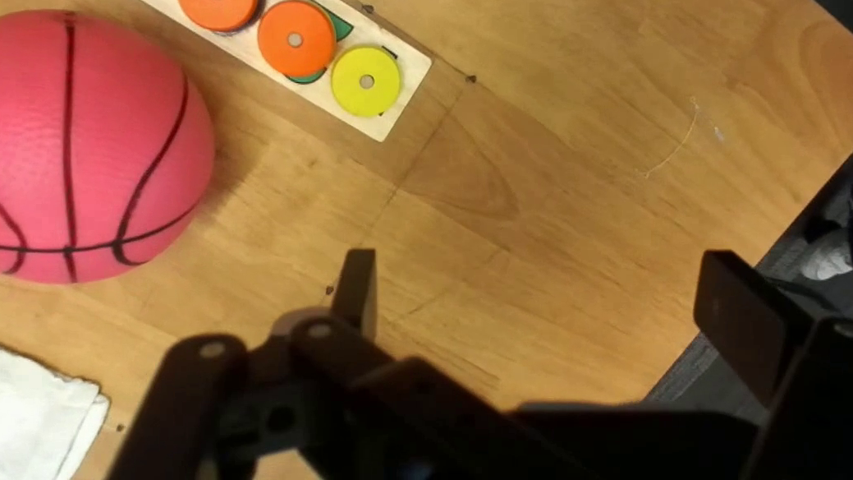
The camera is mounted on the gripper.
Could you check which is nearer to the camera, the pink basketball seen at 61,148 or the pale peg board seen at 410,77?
The pink basketball, I think.
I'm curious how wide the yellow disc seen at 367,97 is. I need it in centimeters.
About 3.7 cm.
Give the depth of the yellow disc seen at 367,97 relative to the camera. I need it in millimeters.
Approximately 314 mm.
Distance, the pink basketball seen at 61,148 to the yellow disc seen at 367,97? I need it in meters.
About 0.142 m apart.
